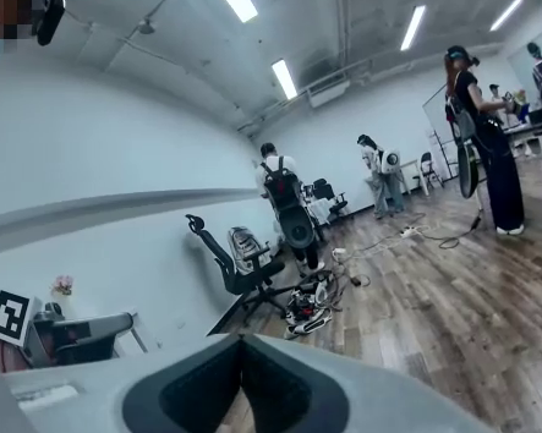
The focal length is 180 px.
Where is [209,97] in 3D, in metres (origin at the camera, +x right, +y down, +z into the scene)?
(-1.022, -2.182, 2.993)

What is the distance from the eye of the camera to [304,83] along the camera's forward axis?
4.004m

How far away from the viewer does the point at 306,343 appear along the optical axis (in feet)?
3.530

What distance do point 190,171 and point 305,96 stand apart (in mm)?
3823

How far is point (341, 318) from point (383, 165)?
291.0cm

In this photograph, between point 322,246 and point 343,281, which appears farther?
point 322,246

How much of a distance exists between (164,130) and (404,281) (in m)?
2.959

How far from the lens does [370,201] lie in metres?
4.647

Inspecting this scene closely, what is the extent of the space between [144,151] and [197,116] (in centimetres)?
171.9

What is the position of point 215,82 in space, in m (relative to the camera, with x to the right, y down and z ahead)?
(-0.888, -2.412, 2.900)

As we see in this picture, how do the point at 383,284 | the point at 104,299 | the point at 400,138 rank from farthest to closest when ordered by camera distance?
the point at 400,138, the point at 383,284, the point at 104,299

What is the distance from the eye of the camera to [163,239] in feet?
4.931

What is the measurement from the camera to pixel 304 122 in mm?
4853

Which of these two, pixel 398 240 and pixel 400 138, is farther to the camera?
pixel 400 138

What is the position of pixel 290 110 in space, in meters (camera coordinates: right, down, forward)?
(0.579, -2.875, 4.839)

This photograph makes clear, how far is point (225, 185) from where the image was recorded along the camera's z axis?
9.424ft

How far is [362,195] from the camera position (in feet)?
15.362

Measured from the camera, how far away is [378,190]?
353.5 centimetres

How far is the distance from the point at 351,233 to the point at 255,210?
1861 millimetres

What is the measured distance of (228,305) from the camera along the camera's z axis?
1915 millimetres

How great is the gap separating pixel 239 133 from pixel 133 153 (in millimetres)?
3473

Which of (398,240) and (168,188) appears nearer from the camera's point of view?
(168,188)

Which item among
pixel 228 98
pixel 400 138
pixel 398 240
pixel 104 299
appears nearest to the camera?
pixel 104 299
